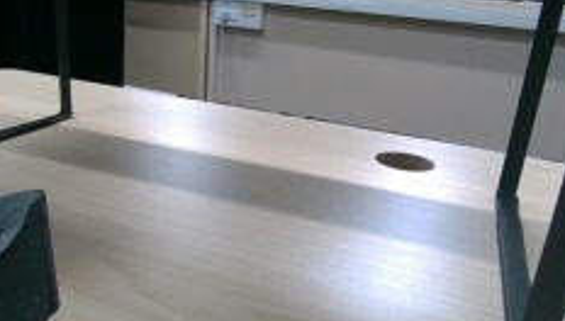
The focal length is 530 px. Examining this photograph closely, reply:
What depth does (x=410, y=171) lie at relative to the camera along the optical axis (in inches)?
16.10

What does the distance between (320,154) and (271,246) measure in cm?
16.6

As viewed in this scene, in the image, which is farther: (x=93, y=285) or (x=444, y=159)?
(x=444, y=159)

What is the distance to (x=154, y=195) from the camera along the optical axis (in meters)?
0.330

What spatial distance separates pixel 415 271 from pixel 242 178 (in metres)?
0.147

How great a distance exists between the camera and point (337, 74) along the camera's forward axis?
1.744 metres

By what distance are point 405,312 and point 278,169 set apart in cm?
17.9

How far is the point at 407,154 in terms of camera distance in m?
0.439

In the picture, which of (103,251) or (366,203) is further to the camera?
(366,203)

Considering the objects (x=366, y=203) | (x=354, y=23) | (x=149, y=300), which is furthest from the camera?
(x=354, y=23)

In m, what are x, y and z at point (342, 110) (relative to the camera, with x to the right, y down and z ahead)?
(0.195, -0.165, 1.775)

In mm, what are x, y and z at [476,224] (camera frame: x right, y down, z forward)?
(117, 39, 325)

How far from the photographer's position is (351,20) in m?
1.680

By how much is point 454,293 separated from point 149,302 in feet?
0.453

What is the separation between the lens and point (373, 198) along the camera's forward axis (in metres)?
0.352

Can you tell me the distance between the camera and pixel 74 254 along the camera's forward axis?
0.254 m

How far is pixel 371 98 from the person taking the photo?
1732 mm

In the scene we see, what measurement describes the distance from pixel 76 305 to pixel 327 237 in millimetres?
136

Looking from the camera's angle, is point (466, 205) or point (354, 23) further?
point (354, 23)

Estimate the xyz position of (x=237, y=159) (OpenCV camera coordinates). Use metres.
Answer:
(-0.035, -0.001, 0.401)

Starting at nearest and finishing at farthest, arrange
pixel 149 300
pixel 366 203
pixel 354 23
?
pixel 149 300
pixel 366 203
pixel 354 23

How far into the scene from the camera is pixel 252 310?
222 mm

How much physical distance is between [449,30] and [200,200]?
1.443 meters
